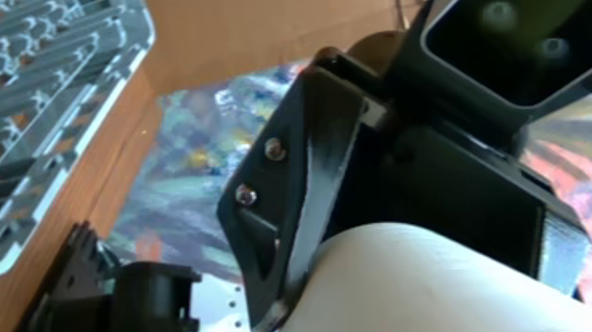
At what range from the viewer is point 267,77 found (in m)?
0.906

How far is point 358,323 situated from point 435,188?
107 millimetres

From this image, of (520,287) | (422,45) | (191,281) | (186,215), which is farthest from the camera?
(186,215)

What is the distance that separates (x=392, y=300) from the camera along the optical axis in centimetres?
8.6

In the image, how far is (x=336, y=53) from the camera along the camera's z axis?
0.618 ft

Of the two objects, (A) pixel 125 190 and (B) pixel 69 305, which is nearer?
(B) pixel 69 305

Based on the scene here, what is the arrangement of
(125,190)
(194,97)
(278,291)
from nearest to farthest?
(278,291) → (125,190) → (194,97)

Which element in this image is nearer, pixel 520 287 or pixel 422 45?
pixel 520 287

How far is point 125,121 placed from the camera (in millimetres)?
783

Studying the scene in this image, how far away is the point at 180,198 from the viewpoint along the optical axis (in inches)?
40.60

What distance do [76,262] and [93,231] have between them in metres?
0.062

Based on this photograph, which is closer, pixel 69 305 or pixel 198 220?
pixel 69 305

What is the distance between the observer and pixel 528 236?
0.174 metres

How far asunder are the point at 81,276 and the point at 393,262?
503 millimetres

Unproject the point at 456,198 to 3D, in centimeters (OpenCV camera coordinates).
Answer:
(5.4, 1.1, 18.4)

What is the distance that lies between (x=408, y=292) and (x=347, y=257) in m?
0.031

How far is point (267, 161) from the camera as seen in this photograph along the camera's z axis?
0.168 meters

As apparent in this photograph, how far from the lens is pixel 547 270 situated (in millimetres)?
164

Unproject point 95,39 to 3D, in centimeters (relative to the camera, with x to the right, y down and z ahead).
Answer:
(-25.4, -16.1, 64.5)

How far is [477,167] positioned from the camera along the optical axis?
179 mm

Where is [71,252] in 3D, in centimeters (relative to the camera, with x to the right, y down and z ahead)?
(-24.2, 9.3, 53.3)

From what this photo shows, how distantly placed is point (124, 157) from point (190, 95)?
21.4cm

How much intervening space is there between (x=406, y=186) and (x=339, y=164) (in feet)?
0.153
